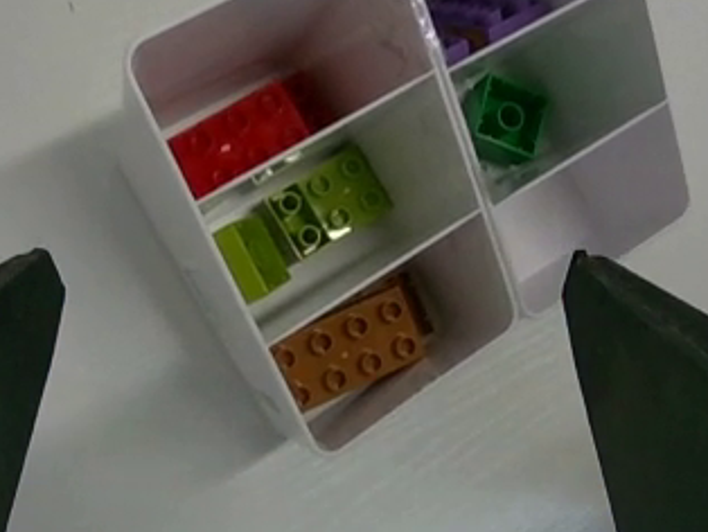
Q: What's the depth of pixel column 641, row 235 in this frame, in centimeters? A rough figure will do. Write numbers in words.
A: Thirty-eight centimetres.
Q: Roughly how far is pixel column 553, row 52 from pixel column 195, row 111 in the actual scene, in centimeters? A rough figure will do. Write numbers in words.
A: Sixteen centimetres.
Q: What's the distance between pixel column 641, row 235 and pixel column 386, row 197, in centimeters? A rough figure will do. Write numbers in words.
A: Eleven centimetres.
